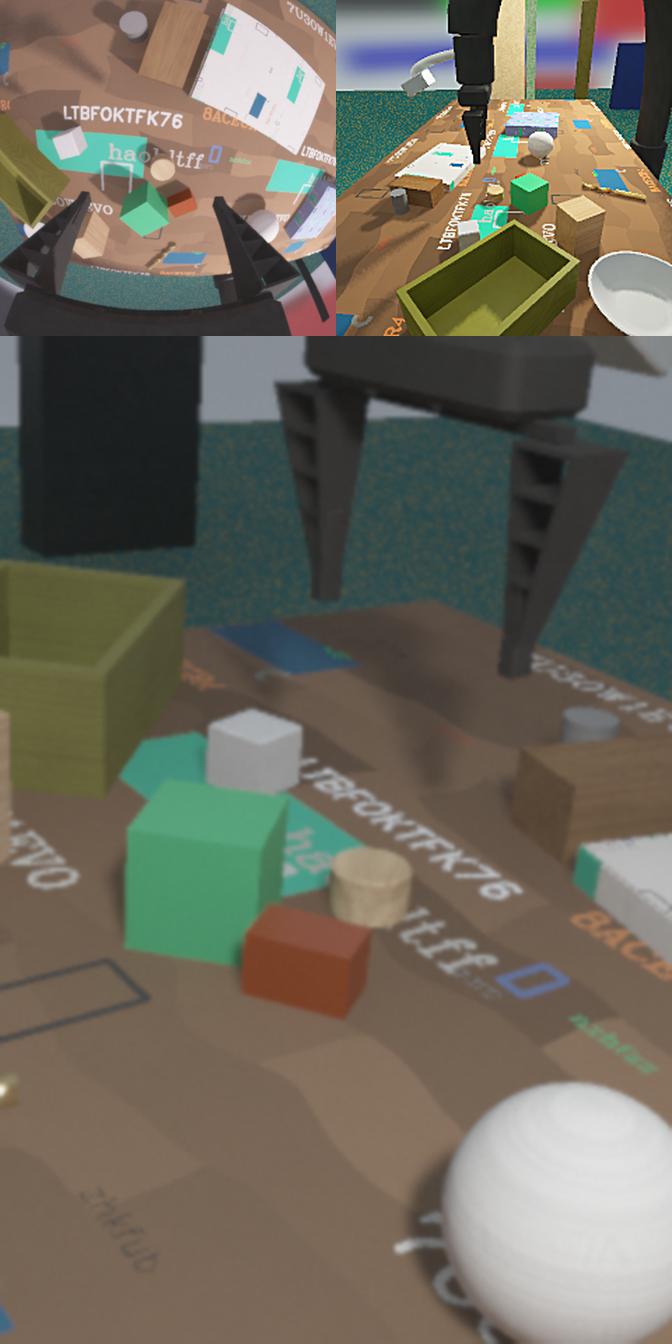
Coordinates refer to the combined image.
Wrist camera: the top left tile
Compared with the fingertips, the book at column 258, row 79 sits off to the side by 5 in right.
The separation between the fingertips and the cylinder at column 162, row 167 measures 4 in.
To line up with the block at column 145, row 210, the gripper must shift left.
Per the wrist feed, pointing the jaws at the block at column 145, row 210 needs a move down.
The along-axis distance from the fingertips to the book at column 258, row 79 works out to 4 in.
In the tool frame, the up-or-down offset from the tool line to the book at column 258, row 79 is 4 in up.
